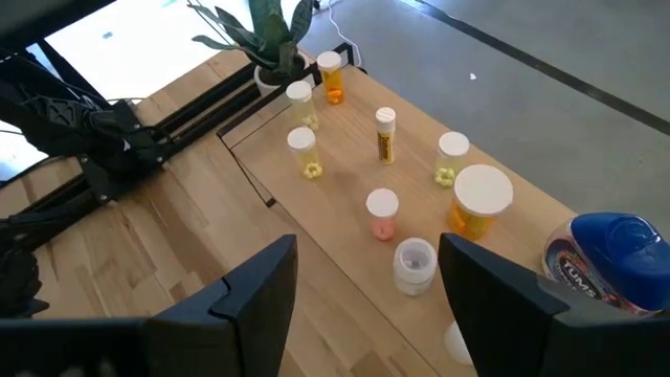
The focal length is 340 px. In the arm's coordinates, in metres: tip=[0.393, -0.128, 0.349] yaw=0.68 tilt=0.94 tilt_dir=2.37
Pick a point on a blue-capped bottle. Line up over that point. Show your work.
Blue-capped bottle: at (605, 258)
Going straight down, the gripper lands at: (396, 363)
Gap right in the image ≈ 0.142 m
Gap up in the image ≈ 0.036 m
Image right, in the arm's axes = (cos(yaw), sin(yaw)) = (cos(0.68), sin(0.68)) = (0.778, 0.629)
Image up, in the arm's axes = (-sin(yaw), cos(yaw)) = (-0.629, 0.778)
Move = gap right × image right + gap up × image up = 0.142 × (0.778, 0.629) + 0.036 × (-0.629, 0.778) = (0.088, 0.117) m
Target = tip + move = (0.393, -0.128) + (0.088, 0.117) = (0.481, -0.011) m
Distance to move = √(0.088² + 0.117²) = 0.146 m
Already lined up (within 0.02 m)? 0.146 ≥ 0.02, so no
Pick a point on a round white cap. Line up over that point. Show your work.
Round white cap: at (382, 203)
Going straight down, the gripper lands at: (396, 363)
Gap right in the image ≈ 0.002 m
Gap up in the image ≈ 0.098 m
Image right, in the arm's axes = (cos(yaw), sin(yaw)) = (cos(0.68), sin(0.68)) = (0.778, 0.629)
Image up, in the arm's axes = (-sin(yaw), cos(yaw)) = (-0.629, 0.778)
Move = gap right × image right + gap up × image up = 0.002 × (0.778, 0.629) + 0.098 × (-0.629, 0.778) = (-0.060, 0.078) m
Target = tip + move = (0.393, -0.128) + (-0.060, 0.078) = (0.333, -0.050) m
Distance to move = √((-0.060)² + 0.078²) = 0.098 m
Already lined up (within 0.02 m)? 0.098 ≥ 0.02, so no
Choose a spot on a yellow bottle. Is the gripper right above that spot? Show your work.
Yellow bottle: at (384, 115)
Going straight down, the gripper lands at: (396, 363)
Gap right in the image ≈ 0.011 m (measured parallel to the ground, though from here the point appears left of the landing spot)
Gap up in the image ≈ 0.182 m
Image right, in the arm's axes = (cos(yaw), sin(yaw)) = (cos(0.68), sin(0.68)) = (0.778, 0.629)
Image up, in the arm's axes = (-sin(yaw), cos(yaw)) = (-0.629, 0.778)
Move = gap right × image right + gap up × image up = 0.011 × (0.778, 0.629) + 0.182 × (-0.629, 0.778) = (-0.106, 0.149) m
Target = tip + move = (0.393, -0.128) + (-0.106, 0.149) = (0.287, 0.021) m
Distance to move = √((-0.106)² + 0.149²) = 0.183 m
Lined up (within 0.02 m)? 0.183 ≥ 0.02, so no
